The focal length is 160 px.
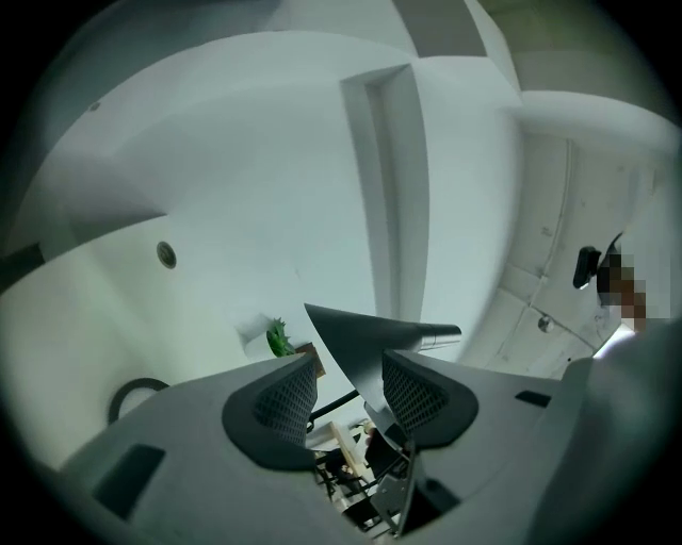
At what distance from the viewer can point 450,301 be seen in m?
0.83

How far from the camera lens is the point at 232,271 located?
0.43 meters

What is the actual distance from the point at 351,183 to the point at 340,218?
12.2cm

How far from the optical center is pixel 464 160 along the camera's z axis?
444 millimetres

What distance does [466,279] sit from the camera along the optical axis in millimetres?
826

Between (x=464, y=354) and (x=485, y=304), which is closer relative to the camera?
(x=485, y=304)

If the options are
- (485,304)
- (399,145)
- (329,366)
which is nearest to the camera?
(399,145)

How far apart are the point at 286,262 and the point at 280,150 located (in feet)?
1.09

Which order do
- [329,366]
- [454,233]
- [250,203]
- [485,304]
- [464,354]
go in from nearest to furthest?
[250,203]
[454,233]
[329,366]
[485,304]
[464,354]

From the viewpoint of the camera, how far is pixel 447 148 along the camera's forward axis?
1.285ft

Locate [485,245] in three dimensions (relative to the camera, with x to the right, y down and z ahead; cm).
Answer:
(87.2, -16.9, 80.3)

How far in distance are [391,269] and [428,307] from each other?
0.853 feet

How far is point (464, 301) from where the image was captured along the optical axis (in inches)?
37.93

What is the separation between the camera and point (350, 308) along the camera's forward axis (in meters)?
0.70

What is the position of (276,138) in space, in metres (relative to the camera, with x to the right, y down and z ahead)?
(-0.185, -0.365, 0.345)

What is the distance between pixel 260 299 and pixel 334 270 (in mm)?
277

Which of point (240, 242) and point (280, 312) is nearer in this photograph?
point (240, 242)

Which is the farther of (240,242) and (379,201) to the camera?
(379,201)

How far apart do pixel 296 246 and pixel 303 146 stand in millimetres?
301

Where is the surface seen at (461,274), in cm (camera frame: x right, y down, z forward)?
(63.8, 0.9, 76.2)

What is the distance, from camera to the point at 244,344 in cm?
52.3

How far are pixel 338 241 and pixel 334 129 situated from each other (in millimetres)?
363

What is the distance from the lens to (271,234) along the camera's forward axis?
44.4cm
